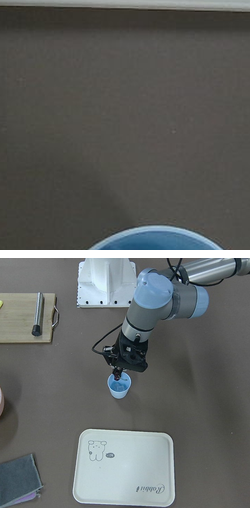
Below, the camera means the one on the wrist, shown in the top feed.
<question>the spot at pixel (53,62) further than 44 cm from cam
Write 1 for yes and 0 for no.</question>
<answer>0</answer>
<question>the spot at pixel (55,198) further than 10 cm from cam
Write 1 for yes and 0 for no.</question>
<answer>1</answer>
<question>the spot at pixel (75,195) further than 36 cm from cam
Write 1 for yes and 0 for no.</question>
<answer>0</answer>
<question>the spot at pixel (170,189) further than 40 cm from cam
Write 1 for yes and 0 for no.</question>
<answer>0</answer>
